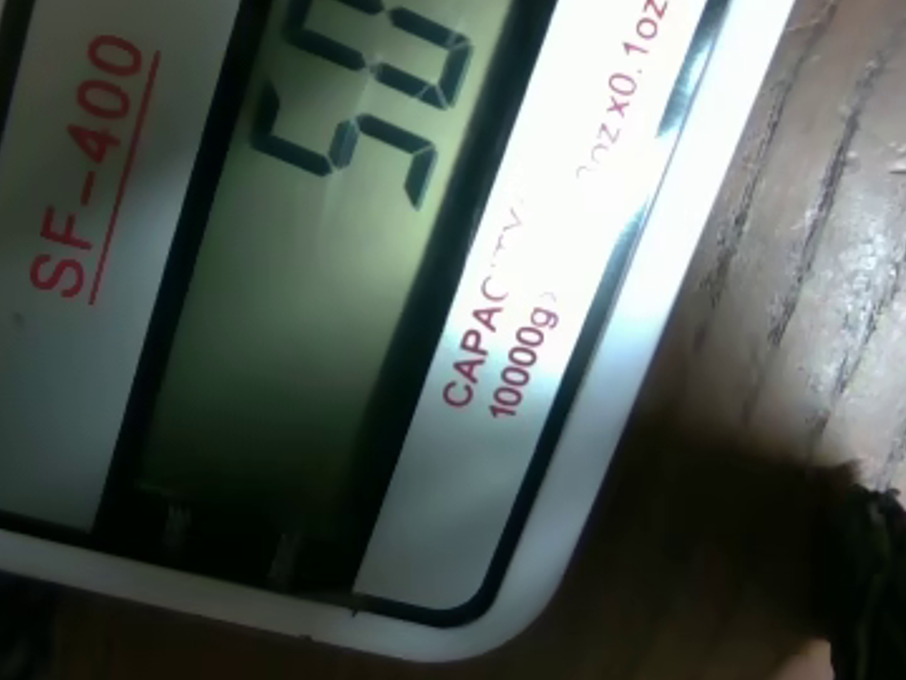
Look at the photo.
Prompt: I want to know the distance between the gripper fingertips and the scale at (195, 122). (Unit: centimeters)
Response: 6 centimeters

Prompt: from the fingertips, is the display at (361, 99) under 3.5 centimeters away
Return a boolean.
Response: false

